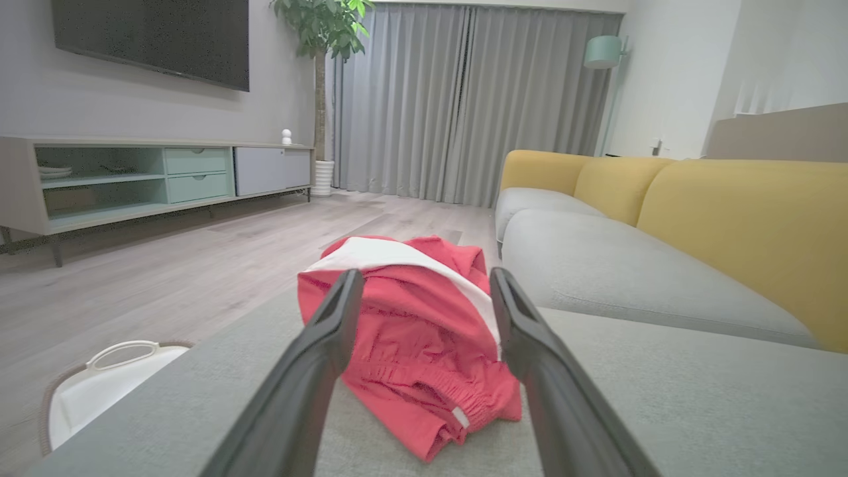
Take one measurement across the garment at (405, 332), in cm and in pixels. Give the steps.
Physical size ≈ 16.3 cm
Edges: (379, 237), (438, 450)
Apparent size = √((438 − 379)² + (450 − 237)²) = 221 px
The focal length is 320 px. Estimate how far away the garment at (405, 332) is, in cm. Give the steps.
Depth = focal length × physical size / apparent size = 320 × 16.3 / 221 = 23.6 cm
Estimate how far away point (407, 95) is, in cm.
353.4
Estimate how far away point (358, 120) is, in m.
3.688
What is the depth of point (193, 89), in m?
1.993
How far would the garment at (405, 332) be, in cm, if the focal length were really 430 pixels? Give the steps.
Depth = focal length × physical size / apparent size = 430 × 16.3 / 221 = 31.7 cm
